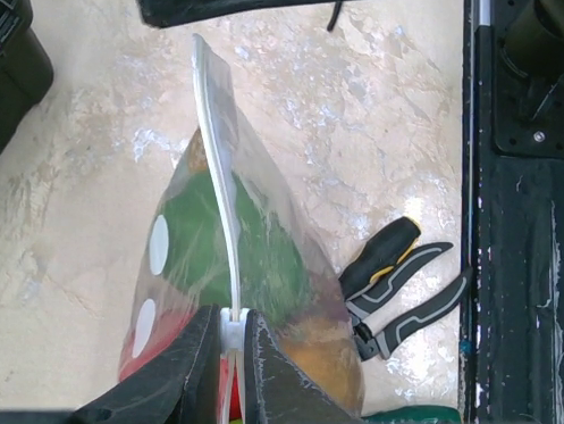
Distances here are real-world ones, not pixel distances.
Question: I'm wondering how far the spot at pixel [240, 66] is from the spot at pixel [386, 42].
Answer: 0.140 m.

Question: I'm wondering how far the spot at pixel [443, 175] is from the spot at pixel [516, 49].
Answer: 0.124 m.

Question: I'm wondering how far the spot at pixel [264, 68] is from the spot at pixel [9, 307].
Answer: 0.306 m.

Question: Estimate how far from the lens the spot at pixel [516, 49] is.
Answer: 0.438 m.

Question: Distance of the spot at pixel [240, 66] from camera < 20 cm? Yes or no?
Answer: No.

